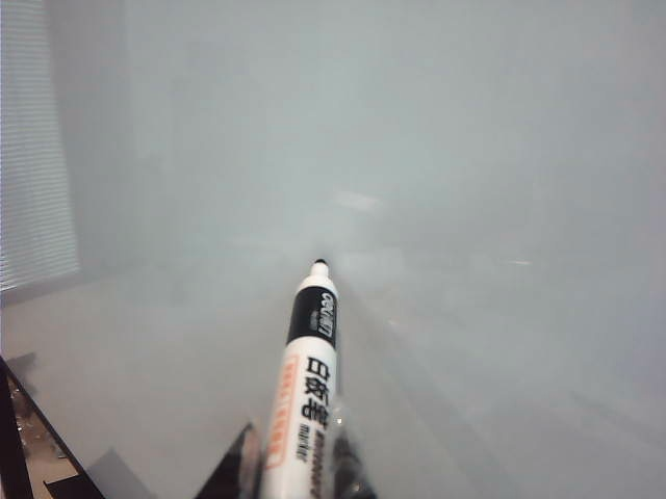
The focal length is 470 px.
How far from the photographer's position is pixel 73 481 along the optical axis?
520 mm
